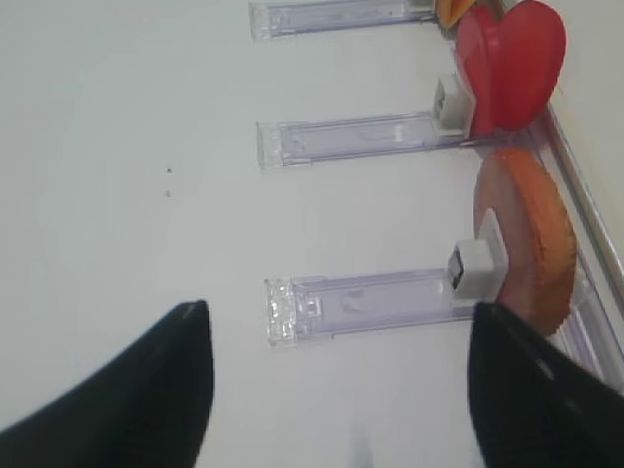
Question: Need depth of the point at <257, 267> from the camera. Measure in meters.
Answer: Approximately 0.366 m

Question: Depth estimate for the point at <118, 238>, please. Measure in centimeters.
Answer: Approximately 38.9 cm

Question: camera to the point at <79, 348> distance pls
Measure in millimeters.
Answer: Approximately 352 mm

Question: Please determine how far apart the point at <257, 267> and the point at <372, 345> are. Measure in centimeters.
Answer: Approximately 8.7 cm

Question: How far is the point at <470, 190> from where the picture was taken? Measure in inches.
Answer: Approximately 14.9 in

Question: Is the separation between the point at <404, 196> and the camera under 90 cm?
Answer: Yes

